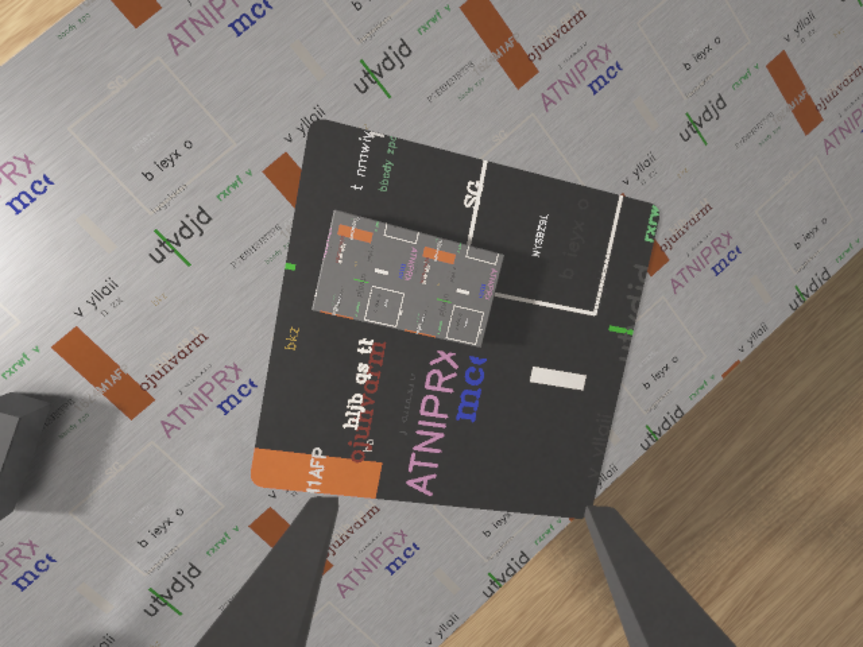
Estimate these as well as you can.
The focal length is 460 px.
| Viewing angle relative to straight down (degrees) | 12 degrees |
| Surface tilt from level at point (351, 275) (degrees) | 0 degrees |
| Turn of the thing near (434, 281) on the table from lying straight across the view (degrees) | 14 degrees |
